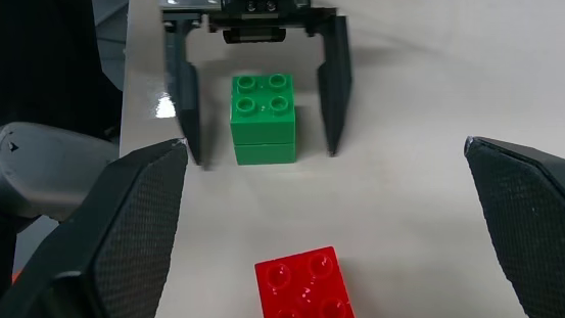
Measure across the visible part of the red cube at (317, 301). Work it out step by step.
Actual span ≈ 2.9 cm
Endpoints: (263, 314), (347, 294)
Span in pixels = √((347 − 263)² + (314 − 294)²) = 86 px
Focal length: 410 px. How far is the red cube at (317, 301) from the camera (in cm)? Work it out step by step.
Depth = focal length × actual span / span in pixels = 410 × 2.9 / 86 = 13.8 cm
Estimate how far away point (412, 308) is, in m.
0.16
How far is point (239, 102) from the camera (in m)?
0.19
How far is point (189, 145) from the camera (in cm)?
20.6
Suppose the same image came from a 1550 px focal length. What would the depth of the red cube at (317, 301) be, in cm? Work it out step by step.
Depth = focal length × actual span / span in pixels = 1550 × 2.9 / 86 = 52.3 cm
